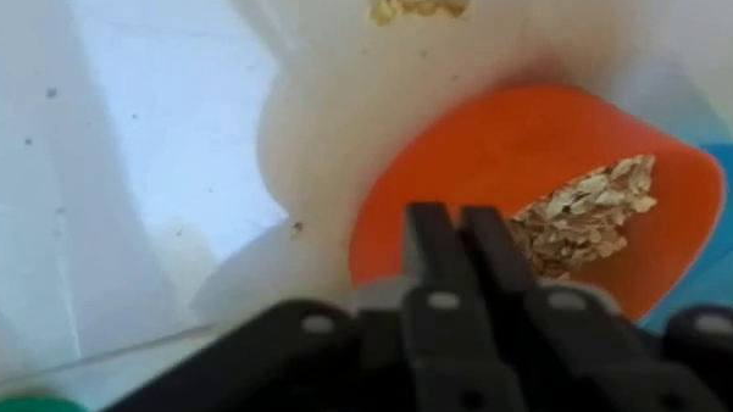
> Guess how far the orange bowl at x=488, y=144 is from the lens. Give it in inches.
Roughly 10.0 inches from the viewpoint.
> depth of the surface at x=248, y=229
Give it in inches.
Around 10.2 inches.
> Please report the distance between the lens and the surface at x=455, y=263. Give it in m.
It's about 0.143 metres away.
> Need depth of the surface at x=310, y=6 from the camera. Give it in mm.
The camera is 211 millimetres from the surface at x=310, y=6.
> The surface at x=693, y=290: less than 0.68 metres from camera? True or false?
true
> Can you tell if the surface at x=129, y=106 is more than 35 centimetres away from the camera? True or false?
false
